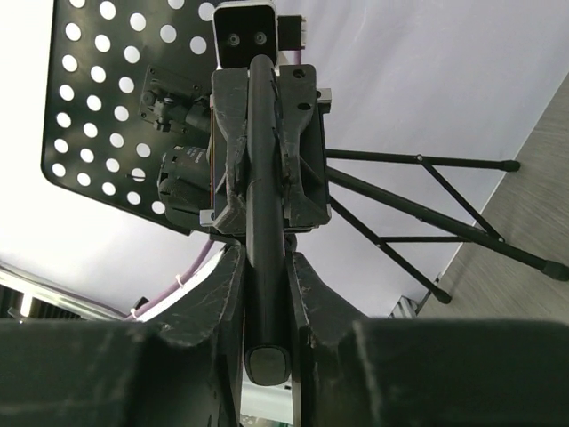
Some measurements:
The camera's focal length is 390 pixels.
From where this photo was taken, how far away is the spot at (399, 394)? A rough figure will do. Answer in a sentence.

The camera sees the spot at (399, 394) at a depth of 3 cm.

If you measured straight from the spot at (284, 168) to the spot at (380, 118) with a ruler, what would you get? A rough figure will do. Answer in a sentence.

Going straight from the spot at (284, 168) to the spot at (380, 118) covers 56 cm.

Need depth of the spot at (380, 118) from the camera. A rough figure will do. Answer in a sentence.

The distance between the lens and the spot at (380, 118) is 67 cm.

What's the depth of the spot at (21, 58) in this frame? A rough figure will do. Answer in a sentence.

The camera sees the spot at (21, 58) at a depth of 66 cm.

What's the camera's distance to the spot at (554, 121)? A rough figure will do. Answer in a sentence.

The spot at (554, 121) appears at a camera distance of 54 cm.

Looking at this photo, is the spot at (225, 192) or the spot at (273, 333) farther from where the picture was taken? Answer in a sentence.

When the spot at (225, 192) and the spot at (273, 333) are compared by camera distance, the farther is the spot at (225, 192).

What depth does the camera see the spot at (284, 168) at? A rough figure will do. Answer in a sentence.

The z-distance from the camera to the spot at (284, 168) is 15 cm.

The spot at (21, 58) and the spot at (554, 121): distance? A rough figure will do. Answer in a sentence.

As the crow flies, the spot at (21, 58) to the spot at (554, 121) is 86 cm.

